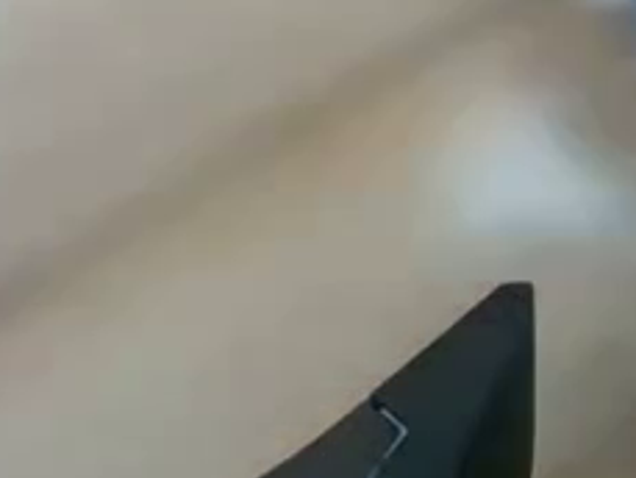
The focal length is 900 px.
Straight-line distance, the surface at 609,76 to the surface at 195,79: 0.053 m.
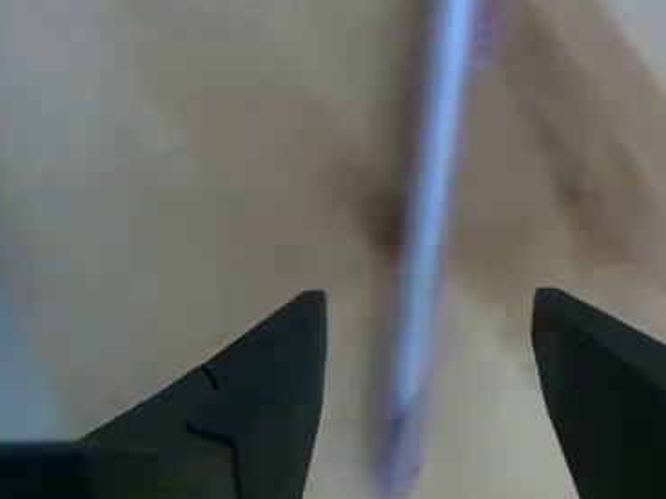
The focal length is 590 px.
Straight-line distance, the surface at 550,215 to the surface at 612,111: 0.025 m.
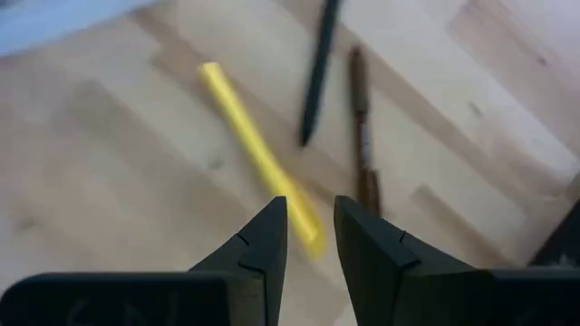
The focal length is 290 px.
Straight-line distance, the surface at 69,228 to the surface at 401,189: 0.218 m.
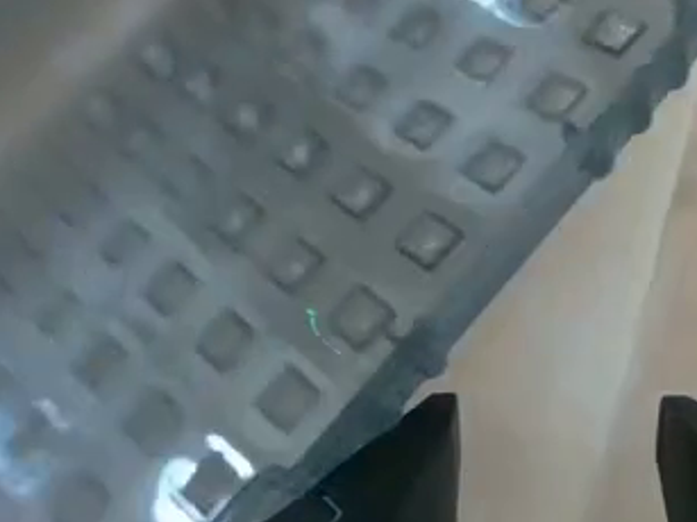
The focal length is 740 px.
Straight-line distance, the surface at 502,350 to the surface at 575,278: 0.023 m.
